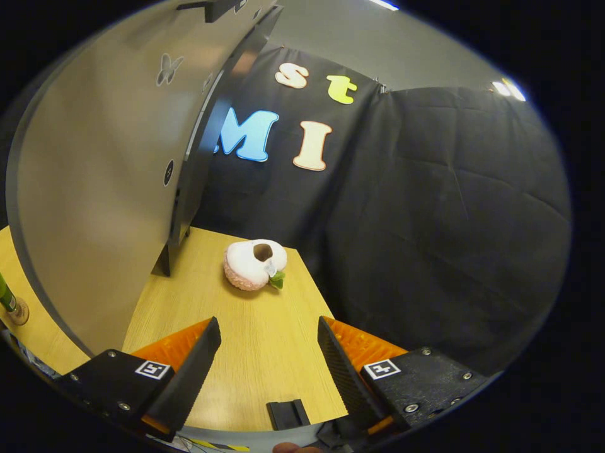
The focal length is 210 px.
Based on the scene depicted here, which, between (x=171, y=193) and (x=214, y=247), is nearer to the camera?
(x=171, y=193)

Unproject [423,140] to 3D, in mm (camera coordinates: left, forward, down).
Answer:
(-540, 675, -411)

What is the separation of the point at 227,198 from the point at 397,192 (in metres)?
0.668

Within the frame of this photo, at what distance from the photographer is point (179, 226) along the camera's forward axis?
1.063ft

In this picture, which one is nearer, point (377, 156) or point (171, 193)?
point (171, 193)

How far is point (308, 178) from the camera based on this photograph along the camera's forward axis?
80.6 cm

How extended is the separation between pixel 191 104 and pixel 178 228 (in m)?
0.249

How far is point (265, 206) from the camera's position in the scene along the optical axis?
753 millimetres

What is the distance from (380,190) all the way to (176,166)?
76.7cm

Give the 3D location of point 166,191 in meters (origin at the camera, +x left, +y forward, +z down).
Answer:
(0.185, 0.229, -0.057)

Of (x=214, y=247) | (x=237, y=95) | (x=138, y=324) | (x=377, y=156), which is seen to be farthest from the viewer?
(x=377, y=156)

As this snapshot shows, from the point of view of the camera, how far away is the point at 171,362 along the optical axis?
0.064 m

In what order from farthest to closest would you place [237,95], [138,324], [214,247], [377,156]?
[377,156], [237,95], [214,247], [138,324]

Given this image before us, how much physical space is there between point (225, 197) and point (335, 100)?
817 mm

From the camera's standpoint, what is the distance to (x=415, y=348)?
513 mm

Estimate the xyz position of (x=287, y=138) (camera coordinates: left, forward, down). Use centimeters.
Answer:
(4.8, 76.4, -41.8)

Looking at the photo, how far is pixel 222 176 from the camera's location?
673 millimetres

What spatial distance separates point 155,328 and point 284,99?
1044mm

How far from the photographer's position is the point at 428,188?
64.5 cm

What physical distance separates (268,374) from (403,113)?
1.211 metres

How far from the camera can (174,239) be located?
0.322 meters

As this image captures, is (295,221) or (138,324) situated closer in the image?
(138,324)

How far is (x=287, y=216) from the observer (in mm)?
791
